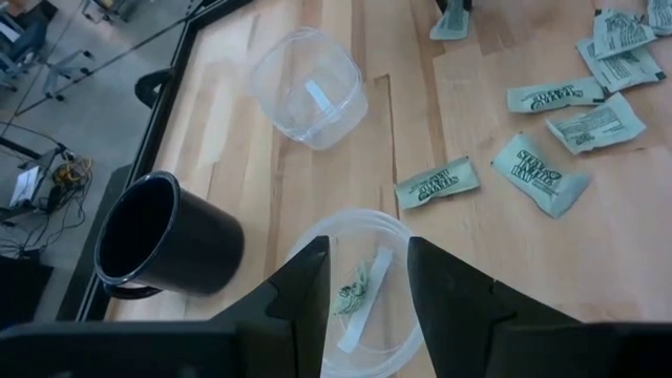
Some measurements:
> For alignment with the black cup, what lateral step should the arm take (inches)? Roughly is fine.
left: 6
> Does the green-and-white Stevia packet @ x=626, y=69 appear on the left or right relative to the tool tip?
right
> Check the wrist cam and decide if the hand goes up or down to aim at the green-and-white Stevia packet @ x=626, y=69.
up
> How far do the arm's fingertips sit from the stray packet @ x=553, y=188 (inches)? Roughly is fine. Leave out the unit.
7
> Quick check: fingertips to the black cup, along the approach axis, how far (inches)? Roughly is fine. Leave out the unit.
5
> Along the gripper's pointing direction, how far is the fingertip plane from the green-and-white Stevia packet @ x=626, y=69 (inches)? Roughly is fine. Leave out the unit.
6
